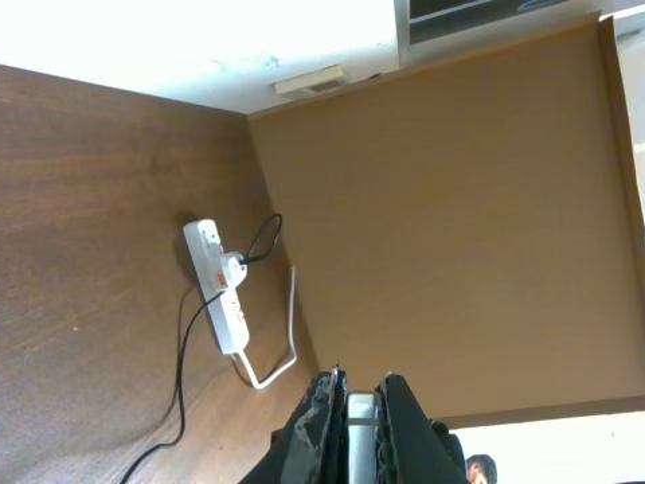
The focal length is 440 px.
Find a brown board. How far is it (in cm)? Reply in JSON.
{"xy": [450, 175], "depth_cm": 96.1}
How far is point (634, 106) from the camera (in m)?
2.15
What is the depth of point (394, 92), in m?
0.94
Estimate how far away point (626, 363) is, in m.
0.98
